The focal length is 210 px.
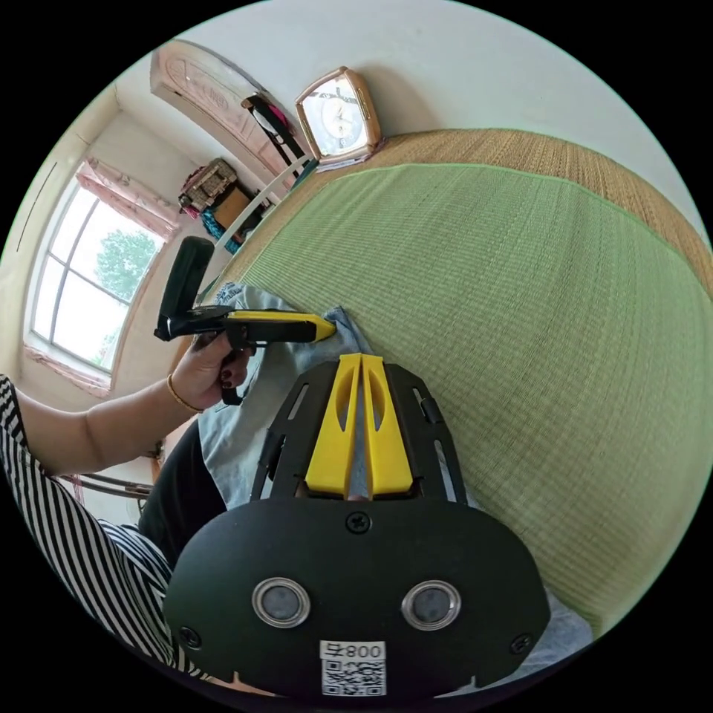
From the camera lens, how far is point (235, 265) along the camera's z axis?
0.668m

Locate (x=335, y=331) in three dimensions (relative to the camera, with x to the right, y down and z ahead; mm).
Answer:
(-29, -39, 251)

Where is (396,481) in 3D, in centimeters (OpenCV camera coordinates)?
(1.2, 3.8, 6.1)

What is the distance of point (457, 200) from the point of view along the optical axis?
247 mm

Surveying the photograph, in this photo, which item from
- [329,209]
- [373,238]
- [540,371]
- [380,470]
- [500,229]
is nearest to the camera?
[380,470]

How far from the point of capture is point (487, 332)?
7.08 inches

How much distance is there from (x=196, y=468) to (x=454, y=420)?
43.5cm

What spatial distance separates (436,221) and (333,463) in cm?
33.0

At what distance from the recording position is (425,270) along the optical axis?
0.784 ft

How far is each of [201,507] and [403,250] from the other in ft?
1.797

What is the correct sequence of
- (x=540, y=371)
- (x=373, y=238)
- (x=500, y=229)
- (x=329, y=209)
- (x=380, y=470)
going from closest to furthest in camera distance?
(x=380, y=470) < (x=540, y=371) < (x=500, y=229) < (x=373, y=238) < (x=329, y=209)

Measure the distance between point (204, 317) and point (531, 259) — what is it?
356 millimetres

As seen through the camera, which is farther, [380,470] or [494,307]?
[494,307]

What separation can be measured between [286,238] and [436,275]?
0.465 metres

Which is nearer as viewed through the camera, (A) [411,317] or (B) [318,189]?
(A) [411,317]

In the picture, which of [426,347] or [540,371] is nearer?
[540,371]

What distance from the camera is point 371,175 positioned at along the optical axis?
40.8 centimetres

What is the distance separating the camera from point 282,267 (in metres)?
0.433

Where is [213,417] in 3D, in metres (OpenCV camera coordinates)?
(-0.268, 0.099, 0.323)

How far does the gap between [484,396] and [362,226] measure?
34.5 cm

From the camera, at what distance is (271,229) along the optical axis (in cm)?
60.2

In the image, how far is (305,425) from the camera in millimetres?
77

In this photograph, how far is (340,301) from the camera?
292 mm
